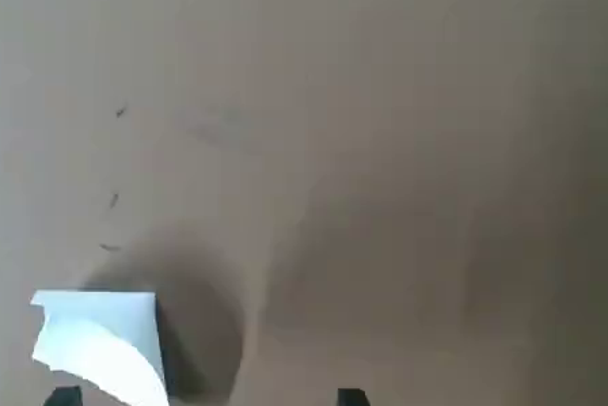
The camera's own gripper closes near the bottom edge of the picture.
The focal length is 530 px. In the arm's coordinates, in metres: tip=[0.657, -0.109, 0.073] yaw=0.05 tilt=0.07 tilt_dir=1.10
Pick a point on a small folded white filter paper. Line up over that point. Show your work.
Small folded white filter paper: pixel (105, 351)
Where the gripper would land: (217, 339)
Error right in the image ≈ -0.042 m
Error up in the image ≈ 0.001 m
Image right, in the arm's axes = (cos(yaw), sin(yaw)) = (cos(0.05), sin(0.05)) = (0.999, 0.050)
Image up, in the arm's axes = (-sin(yaw), cos(yaw)) = (-0.050, 0.999)
Move = error right × image right + error up × image up = -0.042 × (0.999, 0.050) + 0.001 × (-0.050, 0.999) = (-0.042, -0.001) m
New position = tip + move = (0.657, -0.109) + (-0.042, -0.001) = (0.615, -0.110) m
Length of the move = √((-0.042)² + (-0.001)²) = 0.042 m
Lined up to begin with (within 0.02 m)? 0.042 ≥ 0.02, so no
